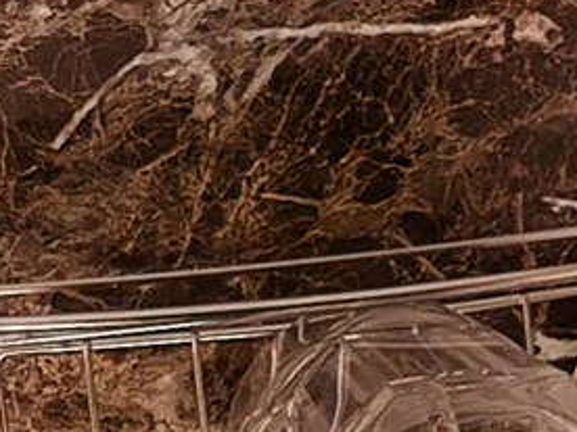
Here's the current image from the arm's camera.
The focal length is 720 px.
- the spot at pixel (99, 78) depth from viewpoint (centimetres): 21.8
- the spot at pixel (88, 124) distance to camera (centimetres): 21.7
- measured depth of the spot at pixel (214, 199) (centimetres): 21.5
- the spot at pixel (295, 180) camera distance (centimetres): 21.5
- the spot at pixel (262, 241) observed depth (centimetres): 21.4
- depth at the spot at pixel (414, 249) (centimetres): 21.3
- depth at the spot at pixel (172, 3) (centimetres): 21.9
